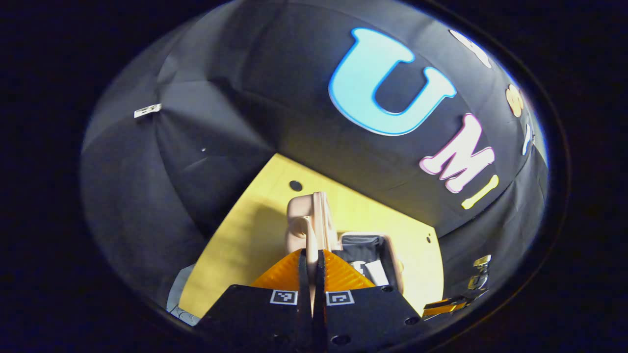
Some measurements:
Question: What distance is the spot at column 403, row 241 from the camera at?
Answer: The spot at column 403, row 241 sits about 24.7 in away.

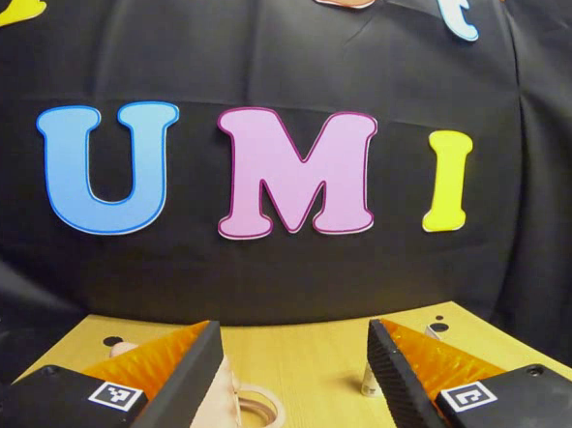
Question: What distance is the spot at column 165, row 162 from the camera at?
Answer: The spot at column 165, row 162 sits about 25.0 in away.

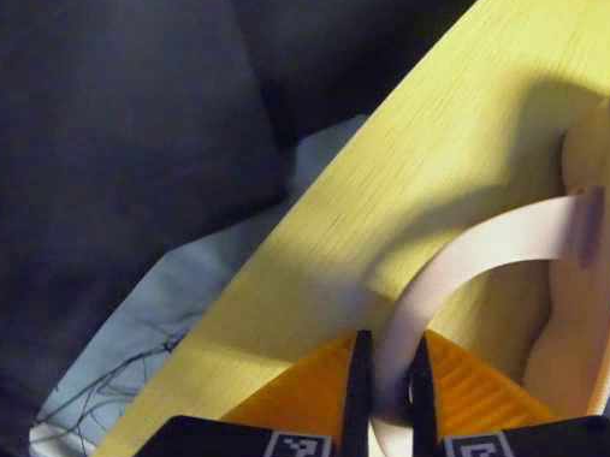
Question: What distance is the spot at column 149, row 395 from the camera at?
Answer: The spot at column 149, row 395 sits about 6.1 in away.

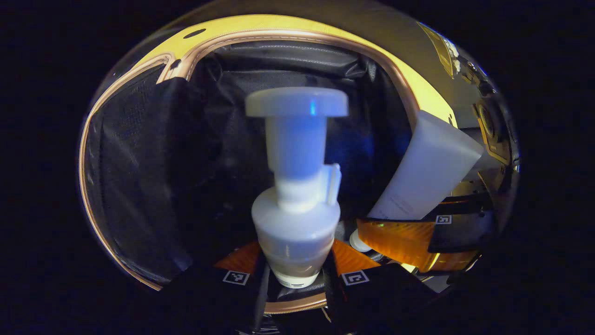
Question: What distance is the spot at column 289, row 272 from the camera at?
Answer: The spot at column 289, row 272 sits about 3.3 in away.

